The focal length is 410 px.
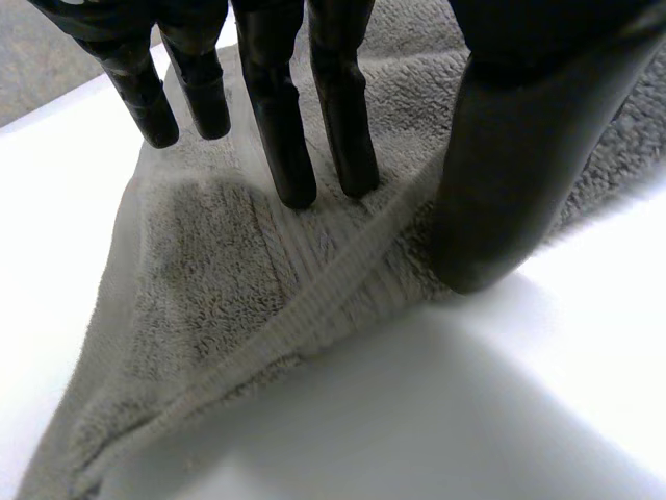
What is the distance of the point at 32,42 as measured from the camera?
0.548 m

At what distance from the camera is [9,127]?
55.4 centimetres

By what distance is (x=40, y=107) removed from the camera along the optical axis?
1.904ft
